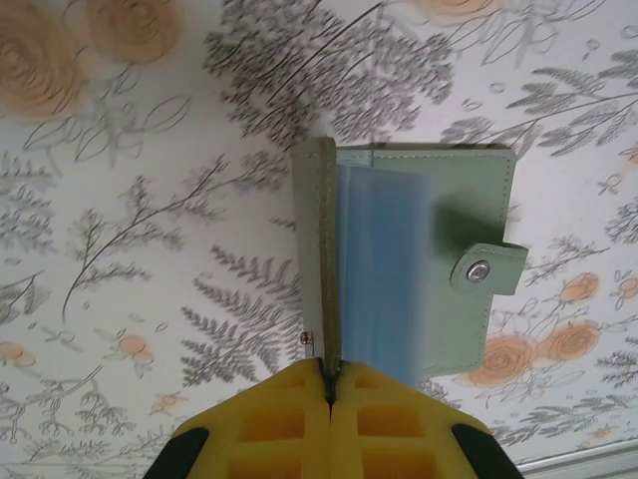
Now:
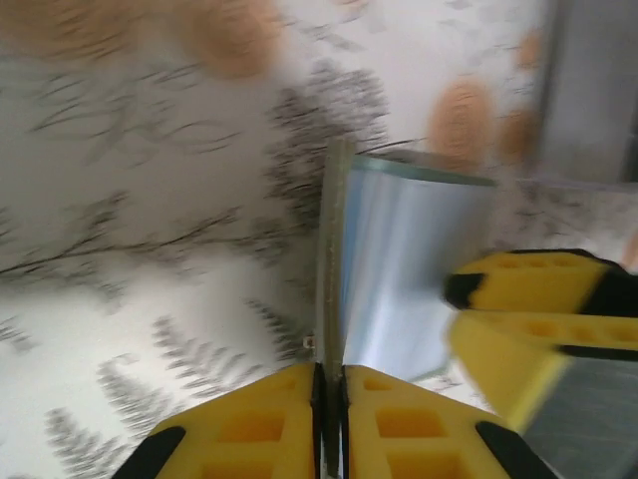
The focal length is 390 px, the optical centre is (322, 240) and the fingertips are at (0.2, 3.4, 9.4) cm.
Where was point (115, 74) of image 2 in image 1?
[89, 103]
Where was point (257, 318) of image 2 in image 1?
[287, 232]
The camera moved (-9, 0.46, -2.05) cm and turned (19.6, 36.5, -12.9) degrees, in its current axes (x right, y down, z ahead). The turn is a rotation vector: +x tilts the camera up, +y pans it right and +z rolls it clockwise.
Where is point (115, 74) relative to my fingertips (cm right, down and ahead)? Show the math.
Same point in image 1: (89, 103)
Lens distortion: small
With the camera's turn undone = (89, 103) rotated by (-19.6, -36.5, 12.9) degrees = (-406, 55)
Disparity in x = -406 − 115 = -521 px
Pixels from centre = -406 − 322 = -728 px
Depth = (focal length × move right − pixels from centre × move ahead) / disparity = (390 × (-9) − (-728) × (-2.05)) / (-521) = (-3510 − 1492.4) / (-521) = -5002.4 / (-521) = 9.6 cm
Right of the camera = (x − centre x) × depth / focal length = (115 − 322) × 9.6 / 390 = -5.1 cm
Down from the camera = (y − centre y) × depth / focal length = (74 − 240) × 9.6 / 390 = -4.1 cm
From the fingertips = (right, down, depth) − fingertips = (-5.1, -4.1, 9.6) − (0.2, 3.4, 9.4) = (-5.3, -7.5, 0.2) cm
If I closed now, would that point be between the fingertips? no
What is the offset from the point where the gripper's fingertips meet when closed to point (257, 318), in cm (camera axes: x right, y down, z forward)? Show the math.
Same point in image 1: (287, 232)
Lens distortion: small
With the camera's turn undone = (287, 232) rotated by (-19.6, -36.5, 12.9) degrees = (-53, 347)
Disparity in x = -53 − 257 = -310 px
Pixels from centre = -53 − 322 = -375 px
Depth = (focal length × move right − pixels from centre × move ahead) / disparity = (390 × (-9) − (-375) × (-2.05)) / (-310) = (-3510 − 768.75) / (-310) = -4278.75 / (-310) = 13.8 cm
Right of the camera = (x − centre x) × depth / focal length = (257 − 322) × 13.8 / 390 = -2.3 cm
Down from the camera = (y − centre y) × depth / focal length = (318 − 240) × 13.8 / 390 = 2.8 cm
From the fingertips = (right, down, depth) − fingertips = (-2.3, 2.8, 13.8) − (0.2, 3.4, 9.4) = (-2.5, -0.6, 4.4) cm
If I closed now, would that point be between the fingertips? no
